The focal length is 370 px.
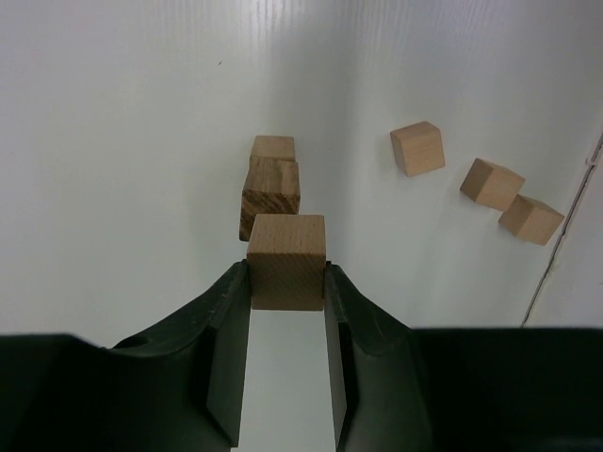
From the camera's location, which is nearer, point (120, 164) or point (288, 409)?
point (120, 164)

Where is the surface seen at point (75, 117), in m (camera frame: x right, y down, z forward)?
(-0.175, -0.083, 0.279)

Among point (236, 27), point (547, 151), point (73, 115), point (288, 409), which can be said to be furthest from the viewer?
point (288, 409)

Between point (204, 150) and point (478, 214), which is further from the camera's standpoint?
point (478, 214)

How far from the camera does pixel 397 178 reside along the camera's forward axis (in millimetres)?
309

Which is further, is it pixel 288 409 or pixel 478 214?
pixel 288 409

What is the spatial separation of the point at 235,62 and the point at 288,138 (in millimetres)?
66

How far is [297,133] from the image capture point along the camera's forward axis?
0.29 metres

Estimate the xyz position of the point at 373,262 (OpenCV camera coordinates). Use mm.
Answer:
(64, 34, 345)

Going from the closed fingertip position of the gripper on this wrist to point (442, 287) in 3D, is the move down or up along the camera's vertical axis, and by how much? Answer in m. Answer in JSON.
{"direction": "down", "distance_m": 0.042}

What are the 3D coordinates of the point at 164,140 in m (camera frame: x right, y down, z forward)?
(-0.110, -0.067, 0.289)

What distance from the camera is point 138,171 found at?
30.0 centimetres

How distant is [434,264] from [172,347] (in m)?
0.32

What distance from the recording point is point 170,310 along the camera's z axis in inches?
14.34

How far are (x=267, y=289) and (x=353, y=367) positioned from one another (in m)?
0.08

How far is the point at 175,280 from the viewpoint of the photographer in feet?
1.14

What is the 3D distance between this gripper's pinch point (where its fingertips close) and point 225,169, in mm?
175

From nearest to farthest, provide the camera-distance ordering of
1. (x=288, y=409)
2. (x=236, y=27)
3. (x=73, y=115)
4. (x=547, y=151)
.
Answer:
1. (x=236, y=27)
2. (x=73, y=115)
3. (x=547, y=151)
4. (x=288, y=409)

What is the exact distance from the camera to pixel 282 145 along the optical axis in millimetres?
266

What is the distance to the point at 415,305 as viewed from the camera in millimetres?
370

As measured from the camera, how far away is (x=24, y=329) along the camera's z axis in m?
0.37

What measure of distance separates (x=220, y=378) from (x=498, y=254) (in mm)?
325

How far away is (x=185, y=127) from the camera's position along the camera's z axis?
28.5cm

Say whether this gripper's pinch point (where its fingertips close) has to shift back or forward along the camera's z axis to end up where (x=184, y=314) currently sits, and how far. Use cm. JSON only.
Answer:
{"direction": "back", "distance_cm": 5.7}

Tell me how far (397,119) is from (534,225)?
144 mm

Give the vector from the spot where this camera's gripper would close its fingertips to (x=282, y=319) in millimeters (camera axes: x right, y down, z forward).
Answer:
(-16, 76, 224)

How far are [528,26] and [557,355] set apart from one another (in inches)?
12.02
